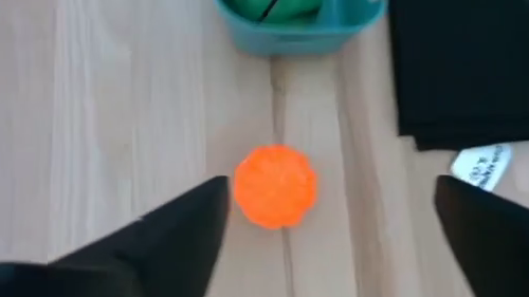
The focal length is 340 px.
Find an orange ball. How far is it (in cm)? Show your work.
Location: (274, 180)
Edge pixels: (275, 145), (275, 228)
Span in the image = 228 − 145 = 83 px
Real span ≈ 4.9 cm
Depth = focal length × real span ÷ span in the image = 340 × 4.9 ÷ 83 = 20.1 cm
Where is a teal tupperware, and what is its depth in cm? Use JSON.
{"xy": [349, 11], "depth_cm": 24.3}
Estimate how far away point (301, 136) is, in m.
0.242
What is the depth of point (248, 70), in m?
0.243
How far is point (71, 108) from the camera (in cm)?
21.7
